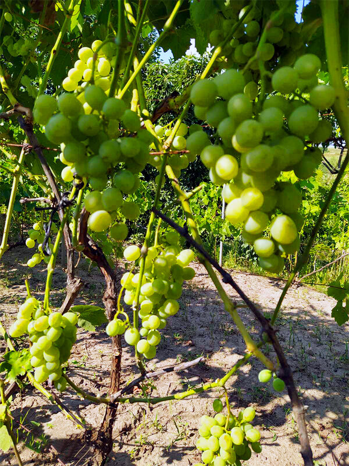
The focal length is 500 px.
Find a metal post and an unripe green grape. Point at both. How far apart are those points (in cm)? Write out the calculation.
Metal post: at (221, 241), depth ≈ 315.5 cm
Unripe green grape: at (303, 120), depth ≈ 41.3 cm
Offset in the image plane ≈ 23.8 cm
Depth offset = 315.5 − 41.3 = 274.2 cm
Distance = √(offset in the image plane² + depth offset²) = √(23.8² + 274.2²) = 275.2 cm
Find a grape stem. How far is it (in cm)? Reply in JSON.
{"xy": [54, 253], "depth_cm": 56.5}
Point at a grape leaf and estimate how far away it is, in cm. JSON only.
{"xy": [89, 316], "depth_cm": 79.4}
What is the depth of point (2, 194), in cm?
273.2
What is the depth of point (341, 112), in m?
0.42
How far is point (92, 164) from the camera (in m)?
0.44
